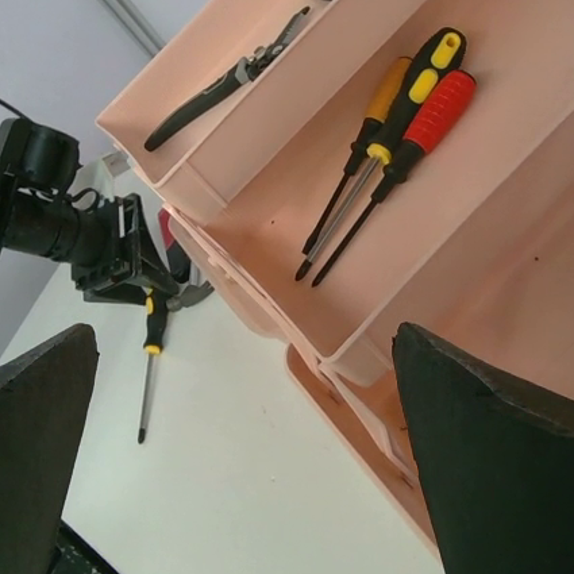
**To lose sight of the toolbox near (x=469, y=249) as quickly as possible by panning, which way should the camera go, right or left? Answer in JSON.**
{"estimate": "left"}

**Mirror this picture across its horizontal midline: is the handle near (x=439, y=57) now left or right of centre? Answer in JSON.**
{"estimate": "right"}

